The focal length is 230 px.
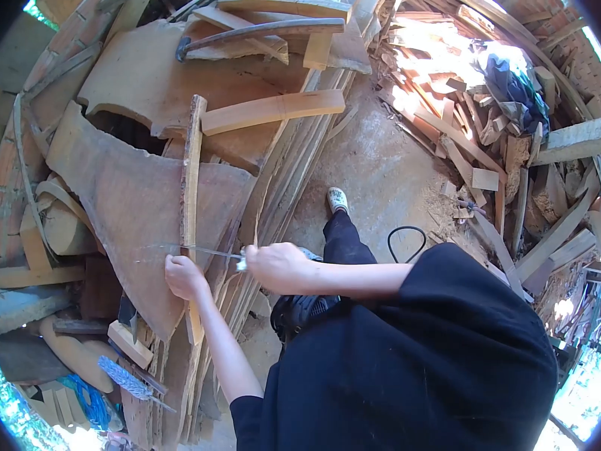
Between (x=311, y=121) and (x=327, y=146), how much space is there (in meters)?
0.534

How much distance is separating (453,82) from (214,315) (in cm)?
174.9

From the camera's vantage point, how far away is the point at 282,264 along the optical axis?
0.953ft

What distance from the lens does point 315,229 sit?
1289mm

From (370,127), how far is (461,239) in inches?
37.67

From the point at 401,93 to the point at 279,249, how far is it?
149.5cm

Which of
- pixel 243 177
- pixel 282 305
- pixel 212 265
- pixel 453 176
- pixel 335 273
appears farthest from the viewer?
pixel 453 176

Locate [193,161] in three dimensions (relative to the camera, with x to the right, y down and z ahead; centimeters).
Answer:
(-20.8, -12.6, 40.6)

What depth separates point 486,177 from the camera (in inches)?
44.03

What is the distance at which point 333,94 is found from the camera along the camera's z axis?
412mm

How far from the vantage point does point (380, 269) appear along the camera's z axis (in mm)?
281

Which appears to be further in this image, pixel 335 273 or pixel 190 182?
pixel 190 182

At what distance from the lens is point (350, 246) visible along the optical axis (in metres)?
0.681

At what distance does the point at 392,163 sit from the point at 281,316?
1.221 meters

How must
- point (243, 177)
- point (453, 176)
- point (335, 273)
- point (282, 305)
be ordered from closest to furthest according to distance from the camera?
1. point (335, 273)
2. point (282, 305)
3. point (243, 177)
4. point (453, 176)

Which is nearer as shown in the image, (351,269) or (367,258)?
(351,269)

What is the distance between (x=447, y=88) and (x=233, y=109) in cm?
142.3

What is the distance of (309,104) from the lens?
1.353 feet

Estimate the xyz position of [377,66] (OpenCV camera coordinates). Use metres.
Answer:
(0.558, -1.159, 1.312)

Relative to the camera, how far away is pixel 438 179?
1291 millimetres

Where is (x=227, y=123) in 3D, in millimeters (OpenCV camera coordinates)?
(-142, -200, 407)

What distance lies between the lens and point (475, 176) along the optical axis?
1.156m

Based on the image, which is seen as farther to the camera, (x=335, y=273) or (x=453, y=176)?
(x=453, y=176)
